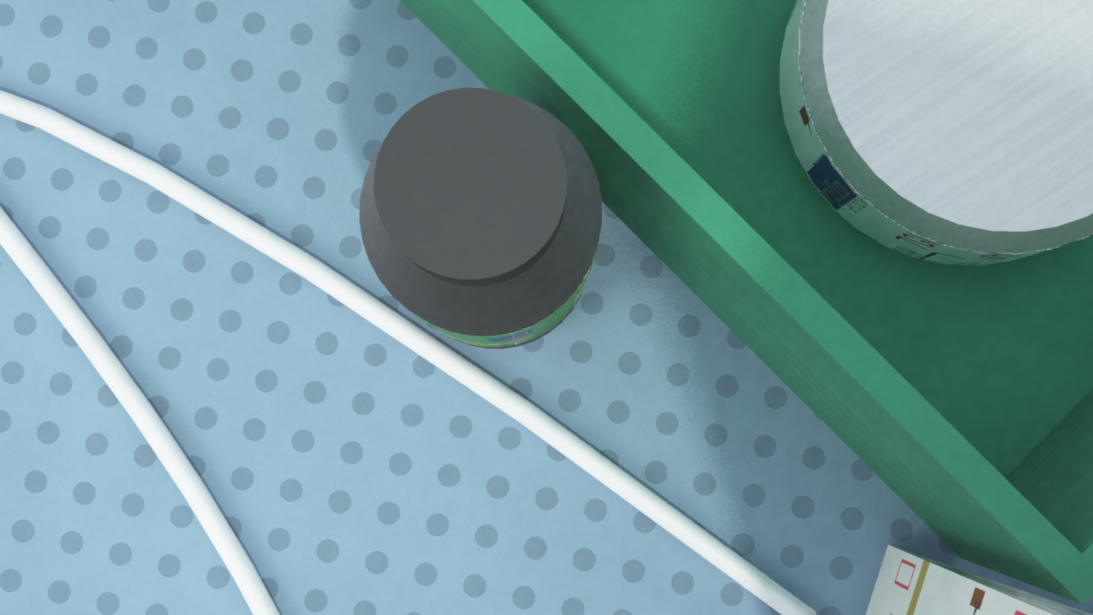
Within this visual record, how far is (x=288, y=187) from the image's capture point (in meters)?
0.332

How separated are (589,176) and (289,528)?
0.125 m

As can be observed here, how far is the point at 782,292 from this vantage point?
0.255m

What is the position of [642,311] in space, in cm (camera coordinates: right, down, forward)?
(2.2, 0.1, 33.0)

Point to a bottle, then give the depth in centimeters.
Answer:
[482,216], 22.0 centimeters

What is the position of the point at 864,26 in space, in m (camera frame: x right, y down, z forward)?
(0.066, -0.058, 0.295)

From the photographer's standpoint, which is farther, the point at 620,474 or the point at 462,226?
the point at 620,474

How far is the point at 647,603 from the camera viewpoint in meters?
0.325

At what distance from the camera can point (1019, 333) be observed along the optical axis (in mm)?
326

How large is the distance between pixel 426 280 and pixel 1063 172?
140 mm

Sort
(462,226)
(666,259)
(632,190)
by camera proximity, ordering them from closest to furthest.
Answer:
(462,226), (632,190), (666,259)

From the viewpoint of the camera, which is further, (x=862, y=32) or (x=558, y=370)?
(x=558, y=370)

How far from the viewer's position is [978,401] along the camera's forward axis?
32.5 centimetres

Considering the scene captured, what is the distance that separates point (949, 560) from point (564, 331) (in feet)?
0.336

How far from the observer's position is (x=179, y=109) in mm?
333

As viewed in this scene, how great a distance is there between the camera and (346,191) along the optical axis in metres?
0.331

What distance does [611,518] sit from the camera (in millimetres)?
326

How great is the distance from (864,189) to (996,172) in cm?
2.7
